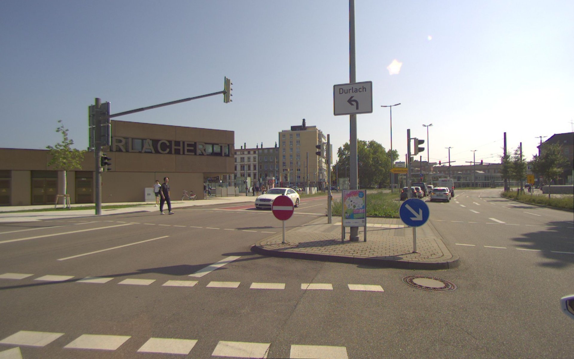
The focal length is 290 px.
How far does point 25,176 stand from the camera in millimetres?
24480

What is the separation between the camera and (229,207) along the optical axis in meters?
18.5

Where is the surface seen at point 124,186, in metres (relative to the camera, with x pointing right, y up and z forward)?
(-15.73, -0.49, 28.18)

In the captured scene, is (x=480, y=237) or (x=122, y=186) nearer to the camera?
(x=480, y=237)

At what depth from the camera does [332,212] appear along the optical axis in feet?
48.7

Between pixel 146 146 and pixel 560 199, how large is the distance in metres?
35.4

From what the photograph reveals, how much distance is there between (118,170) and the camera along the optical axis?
27.9 metres

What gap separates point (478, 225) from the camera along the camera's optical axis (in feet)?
36.2

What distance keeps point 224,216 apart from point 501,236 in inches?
408

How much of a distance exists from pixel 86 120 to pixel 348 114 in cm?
1638

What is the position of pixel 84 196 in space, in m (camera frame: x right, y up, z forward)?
(-18.66, -1.32, 26.81)

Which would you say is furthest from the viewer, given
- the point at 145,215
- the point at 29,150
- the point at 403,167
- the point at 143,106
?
the point at 29,150

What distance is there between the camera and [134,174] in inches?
1128

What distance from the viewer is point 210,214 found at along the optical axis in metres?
14.0

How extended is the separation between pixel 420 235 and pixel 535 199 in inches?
1045

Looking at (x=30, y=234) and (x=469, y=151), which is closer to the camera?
(x=469, y=151)

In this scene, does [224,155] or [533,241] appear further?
[224,155]

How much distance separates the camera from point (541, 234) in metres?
9.26

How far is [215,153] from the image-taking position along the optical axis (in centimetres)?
3295

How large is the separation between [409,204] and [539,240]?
5051 mm

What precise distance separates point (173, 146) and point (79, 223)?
21.0 meters

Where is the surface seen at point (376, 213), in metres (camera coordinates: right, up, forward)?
(4.25, -1.49, 14.26)

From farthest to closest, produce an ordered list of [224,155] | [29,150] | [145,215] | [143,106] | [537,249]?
[224,155] → [29,150] → [143,106] → [145,215] → [537,249]
